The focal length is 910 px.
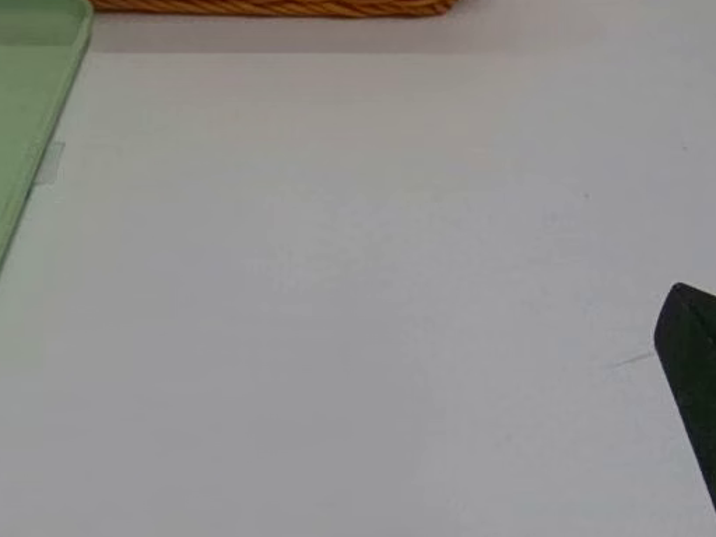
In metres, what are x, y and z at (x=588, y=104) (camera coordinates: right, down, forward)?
(0.094, -0.067, 0.405)

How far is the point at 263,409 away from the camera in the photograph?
0.805ft

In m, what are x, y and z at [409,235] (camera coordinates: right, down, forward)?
(0.016, -0.011, 0.317)

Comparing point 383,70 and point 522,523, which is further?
point 383,70

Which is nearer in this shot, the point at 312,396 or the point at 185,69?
the point at 312,396

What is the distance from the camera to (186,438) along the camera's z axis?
0.768 feet

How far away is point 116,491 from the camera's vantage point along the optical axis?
217 mm

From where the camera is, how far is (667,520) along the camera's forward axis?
227 millimetres

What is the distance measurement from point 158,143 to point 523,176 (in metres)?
0.140

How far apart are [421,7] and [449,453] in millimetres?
287

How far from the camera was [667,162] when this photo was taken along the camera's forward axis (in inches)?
14.52

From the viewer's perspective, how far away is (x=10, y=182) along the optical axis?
1.066 feet

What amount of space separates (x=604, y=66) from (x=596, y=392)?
0.219m

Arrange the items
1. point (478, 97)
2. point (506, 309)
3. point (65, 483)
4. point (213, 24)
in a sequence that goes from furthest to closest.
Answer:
point (213, 24)
point (478, 97)
point (506, 309)
point (65, 483)

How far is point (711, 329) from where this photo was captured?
111 mm

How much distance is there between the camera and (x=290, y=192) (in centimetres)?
33.4

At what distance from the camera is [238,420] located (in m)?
0.241

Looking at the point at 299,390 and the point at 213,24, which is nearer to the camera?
the point at 299,390

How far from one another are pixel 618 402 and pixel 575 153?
13.8cm

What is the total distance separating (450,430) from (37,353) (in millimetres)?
120

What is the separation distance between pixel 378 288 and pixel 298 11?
0.218 metres

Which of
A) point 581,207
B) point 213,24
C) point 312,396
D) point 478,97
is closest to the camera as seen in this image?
point 312,396

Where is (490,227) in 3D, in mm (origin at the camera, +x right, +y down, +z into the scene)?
(44, -13, 325)
